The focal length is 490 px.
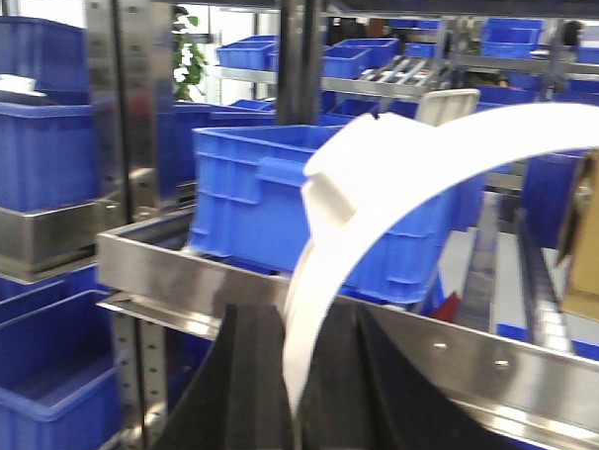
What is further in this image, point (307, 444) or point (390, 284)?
point (390, 284)

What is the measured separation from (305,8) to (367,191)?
1004 mm

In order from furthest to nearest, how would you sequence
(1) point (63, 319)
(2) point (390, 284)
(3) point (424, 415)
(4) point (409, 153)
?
(1) point (63, 319) → (2) point (390, 284) → (4) point (409, 153) → (3) point (424, 415)

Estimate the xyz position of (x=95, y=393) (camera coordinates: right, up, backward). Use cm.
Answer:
(-37.5, -31.0, -90.6)

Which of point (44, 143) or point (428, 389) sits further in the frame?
point (44, 143)

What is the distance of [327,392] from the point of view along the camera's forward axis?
8.6cm

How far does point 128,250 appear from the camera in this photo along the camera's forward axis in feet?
2.202

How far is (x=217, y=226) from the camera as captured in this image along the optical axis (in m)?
0.660

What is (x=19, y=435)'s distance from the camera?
903mm

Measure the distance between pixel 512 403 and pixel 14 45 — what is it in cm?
112.1

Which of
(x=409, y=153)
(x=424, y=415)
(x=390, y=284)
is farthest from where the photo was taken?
(x=390, y=284)

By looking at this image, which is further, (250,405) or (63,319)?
(63,319)

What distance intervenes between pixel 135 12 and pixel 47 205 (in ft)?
1.058

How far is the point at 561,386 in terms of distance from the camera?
0.515 m

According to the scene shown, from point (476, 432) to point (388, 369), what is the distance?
0.019 metres

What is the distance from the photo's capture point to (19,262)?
0.737m

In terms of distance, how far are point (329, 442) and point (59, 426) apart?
965mm

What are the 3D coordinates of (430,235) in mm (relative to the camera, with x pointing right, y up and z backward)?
(160, -13, -595)

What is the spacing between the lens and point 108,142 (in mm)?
741

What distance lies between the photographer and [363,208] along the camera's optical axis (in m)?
0.098

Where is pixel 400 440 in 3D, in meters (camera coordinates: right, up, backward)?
(0.014, -0.030, -0.068)

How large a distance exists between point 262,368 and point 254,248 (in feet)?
1.863

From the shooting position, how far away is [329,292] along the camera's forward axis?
3.80 inches
